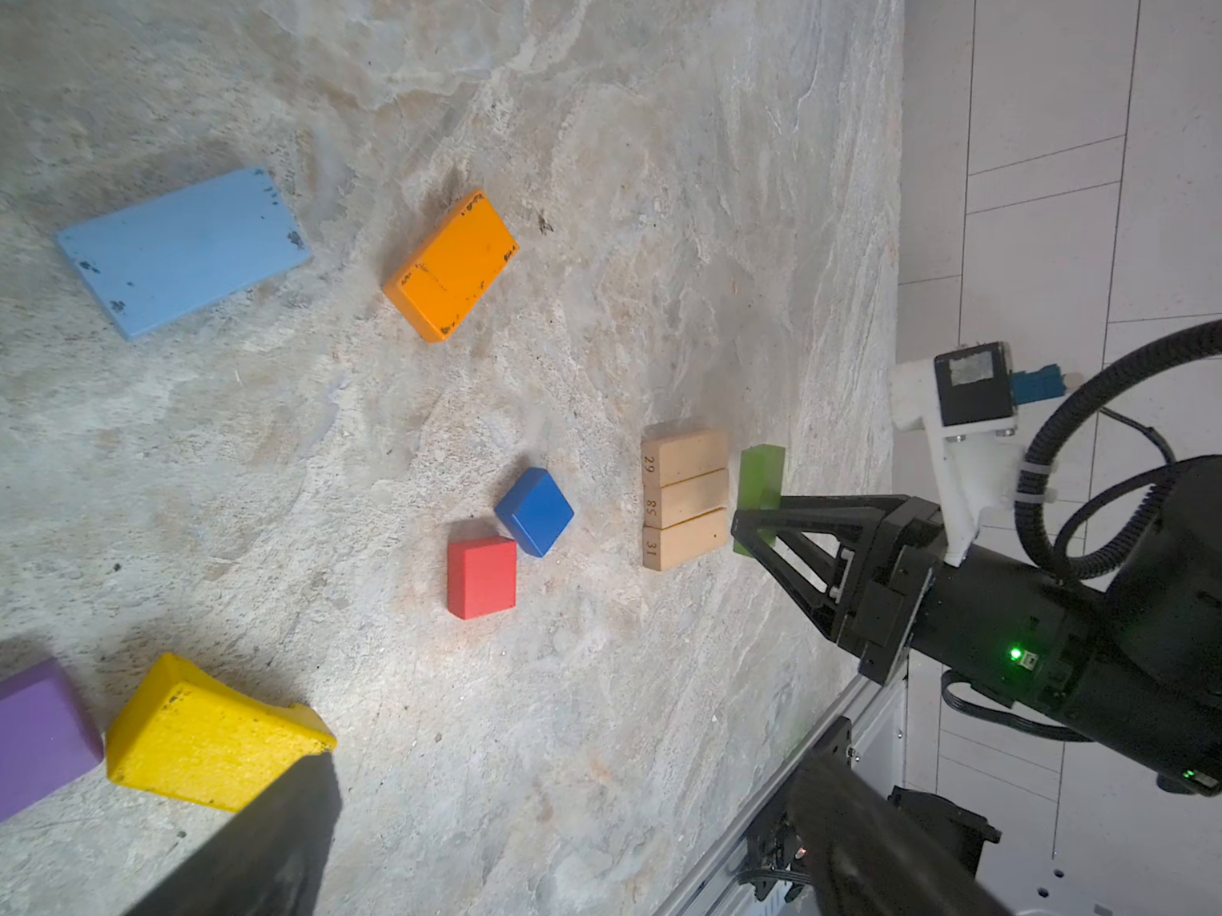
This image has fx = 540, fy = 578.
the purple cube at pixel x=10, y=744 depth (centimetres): 14.4
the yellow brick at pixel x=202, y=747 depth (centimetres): 16.5
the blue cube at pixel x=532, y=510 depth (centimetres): 26.1
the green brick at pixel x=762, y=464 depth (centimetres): 32.6
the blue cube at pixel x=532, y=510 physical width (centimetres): 3.4
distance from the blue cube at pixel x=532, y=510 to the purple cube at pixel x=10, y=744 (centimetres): 18.5
